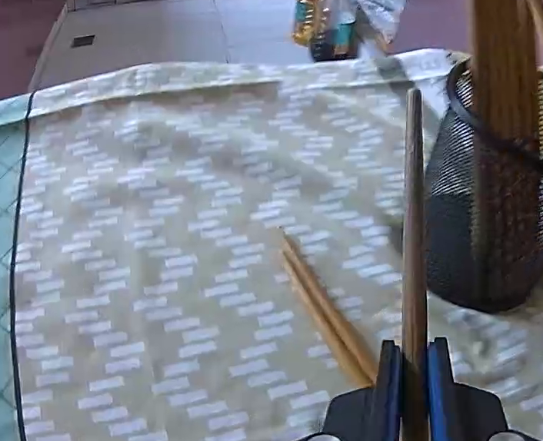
closest between pixel column 154, row 49 and pixel column 34, row 406 ... Pixel column 34, row 406
foreground pick, pixel column 273, row 305 vs pixel column 374, row 11 ... Pixel column 273, row 305
pixel column 481, row 163 range from camera ... 16.8 cm
pixel column 305, row 177 distance from viewpoint ... 26.9 cm
pixel column 334, row 326 depth (from camera) ... 20.6 cm
line length pixel column 481, row 163 to pixel column 154, row 49 ... 187.0 cm
direct distance pixel column 305, row 177–pixel column 334, row 326 ... 9.5 cm
Euclidean distance pixel column 273, row 305 to pixel column 34, row 406 ... 12.0 cm
